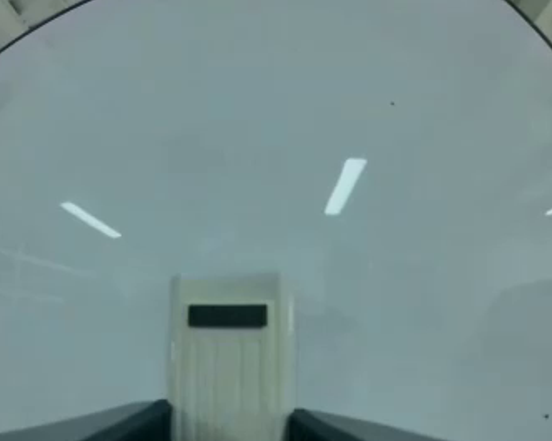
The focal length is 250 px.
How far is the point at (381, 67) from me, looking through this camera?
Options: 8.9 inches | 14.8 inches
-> 8.9 inches
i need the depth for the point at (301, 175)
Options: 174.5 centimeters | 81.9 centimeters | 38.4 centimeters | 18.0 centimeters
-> 18.0 centimeters
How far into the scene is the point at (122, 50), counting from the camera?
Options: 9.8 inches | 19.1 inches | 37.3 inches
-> 9.8 inches
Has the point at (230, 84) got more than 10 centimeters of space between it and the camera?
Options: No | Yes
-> Yes
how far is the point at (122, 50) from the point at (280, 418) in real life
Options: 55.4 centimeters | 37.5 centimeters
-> 37.5 centimeters
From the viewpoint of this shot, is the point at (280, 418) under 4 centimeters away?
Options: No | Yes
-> No
